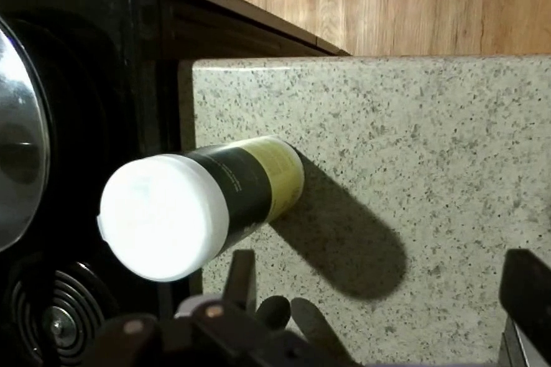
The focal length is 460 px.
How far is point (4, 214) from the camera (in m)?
0.51
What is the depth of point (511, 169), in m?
0.42
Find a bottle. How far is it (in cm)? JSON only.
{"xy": [187, 201], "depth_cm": 28.8}
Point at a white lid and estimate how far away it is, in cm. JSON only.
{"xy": [162, 219], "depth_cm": 29.5}
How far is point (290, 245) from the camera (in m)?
0.51
